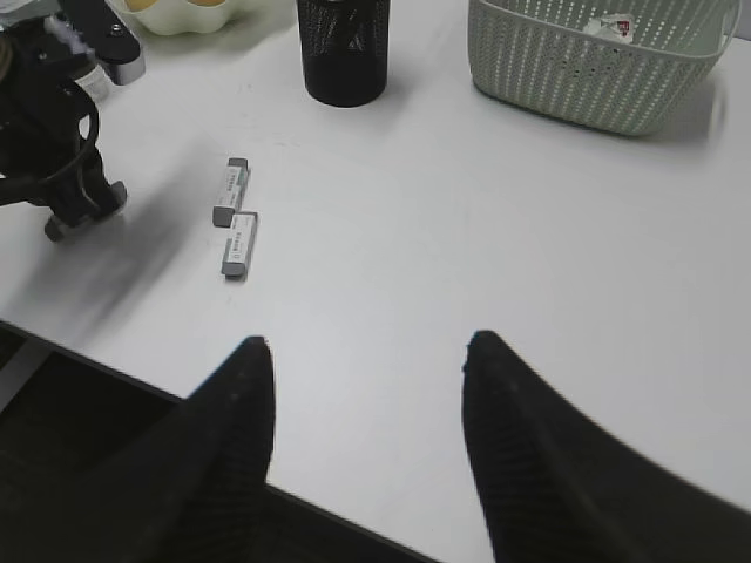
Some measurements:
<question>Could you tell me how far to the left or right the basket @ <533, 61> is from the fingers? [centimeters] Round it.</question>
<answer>Right 14 cm.</answer>
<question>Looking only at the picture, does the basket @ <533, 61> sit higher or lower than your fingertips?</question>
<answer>Higher.</answer>
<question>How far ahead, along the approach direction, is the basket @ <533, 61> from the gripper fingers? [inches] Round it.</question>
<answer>15 in.</answer>
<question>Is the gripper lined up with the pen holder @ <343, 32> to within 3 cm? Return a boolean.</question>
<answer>False</answer>
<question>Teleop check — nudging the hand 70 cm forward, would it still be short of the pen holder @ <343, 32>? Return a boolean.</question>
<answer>False</answer>
